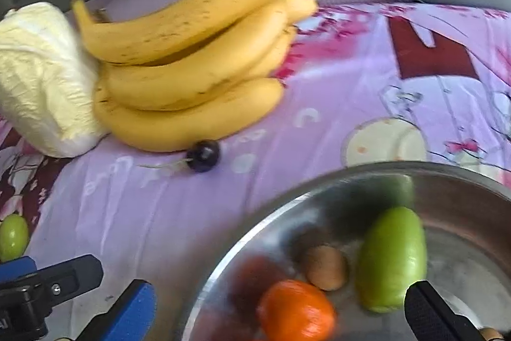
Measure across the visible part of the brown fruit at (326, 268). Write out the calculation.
Actual size ≈ 2.3 cm
Opposite edges: (303, 268), (347, 268)
Size in the image = 347 - 303 = 44 px
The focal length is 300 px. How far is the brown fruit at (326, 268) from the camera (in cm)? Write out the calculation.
Depth = focal length * actual size / size in the image = 300 * 2.3 / 44 = 15.7 cm
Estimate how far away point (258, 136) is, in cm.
22.3
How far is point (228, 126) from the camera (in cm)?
22.6
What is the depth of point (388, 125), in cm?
20.0
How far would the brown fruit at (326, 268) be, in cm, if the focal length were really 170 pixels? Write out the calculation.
Depth = focal length * actual size / size in the image = 170 * 2.3 / 44 = 8.9 cm
